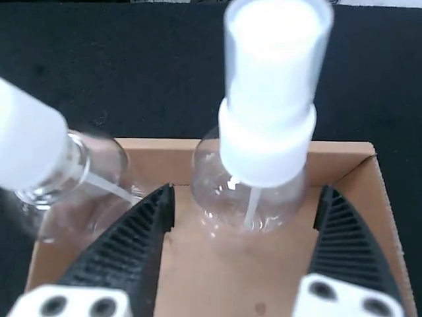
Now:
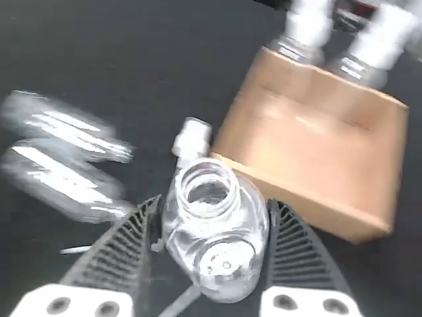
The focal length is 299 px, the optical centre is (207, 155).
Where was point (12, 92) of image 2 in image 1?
out of view
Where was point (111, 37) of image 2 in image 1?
out of view
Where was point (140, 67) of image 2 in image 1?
out of view
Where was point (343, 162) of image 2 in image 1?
out of view
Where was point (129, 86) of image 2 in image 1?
out of view
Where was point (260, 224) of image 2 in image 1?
moved
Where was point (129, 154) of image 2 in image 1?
out of view
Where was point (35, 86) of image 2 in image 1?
out of view
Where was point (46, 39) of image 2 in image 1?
out of view
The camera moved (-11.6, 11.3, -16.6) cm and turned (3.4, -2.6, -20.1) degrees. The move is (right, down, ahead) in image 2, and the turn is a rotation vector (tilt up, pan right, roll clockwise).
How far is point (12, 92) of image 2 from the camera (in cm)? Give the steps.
In image 1: out of view, so can't triangulate
Depth by eye ≈ 31.2 cm
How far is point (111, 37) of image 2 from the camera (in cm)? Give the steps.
In image 1: out of view, so can't triangulate
Depth by eye ≈ 35.4 cm
